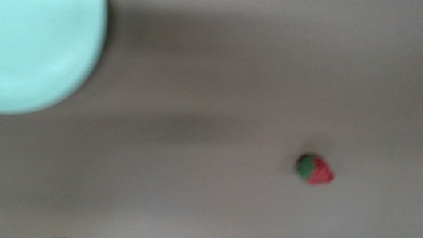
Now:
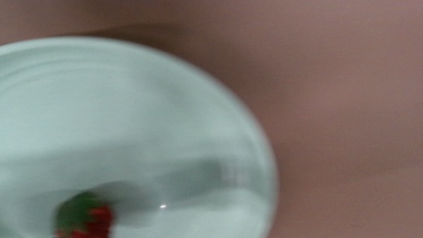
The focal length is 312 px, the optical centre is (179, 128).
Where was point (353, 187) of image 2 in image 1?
[184, 50]
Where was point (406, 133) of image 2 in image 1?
[222, 10]
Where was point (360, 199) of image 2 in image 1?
[190, 63]
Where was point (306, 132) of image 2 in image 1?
out of view
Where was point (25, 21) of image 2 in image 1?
out of view
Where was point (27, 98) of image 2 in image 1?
out of view
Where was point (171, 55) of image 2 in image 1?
out of view
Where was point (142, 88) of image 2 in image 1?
out of view
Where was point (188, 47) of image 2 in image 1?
out of view
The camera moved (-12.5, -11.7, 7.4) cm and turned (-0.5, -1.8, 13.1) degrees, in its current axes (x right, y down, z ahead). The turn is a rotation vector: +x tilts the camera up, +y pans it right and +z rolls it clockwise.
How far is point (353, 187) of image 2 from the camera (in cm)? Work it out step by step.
Same point in image 1: (184, 50)
Lens distortion: small
Without the rotation = (184, 50) rotated by (0.5, 1.8, -13.1) degrees = (176, 47)
Disparity in x = 176 - 353 = -177 px
Pixels from centre = 176 - 179 = -3 px
Depth = (focal length * move right - pixels from centre * move ahead) / disparity = (312 * (-12.5) - (-3) * 7.4) / (-177) = (-3900 - (-22.2)) / (-177) = -3877.8 / (-177) = 21.9 cm
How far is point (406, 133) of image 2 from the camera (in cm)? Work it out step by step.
Same point in image 1: (222, 10)
Lens distortion: small
Without the rotation = (222, 10) rotated by (0.5, 1.8, -13.1) degrees = (204, -1)
Disparity in x = 204 - 406 = -202 px
Pixels from centre = 204 - 179 = 25 px
Depth = (focal length * move right - pixels from centre * move ahead) / disparity = (312 * (-12.5) - 25 * 7.4) / (-202) = (-3900 - 185) / (-202) = -4085 / (-202) = 20.2 cm
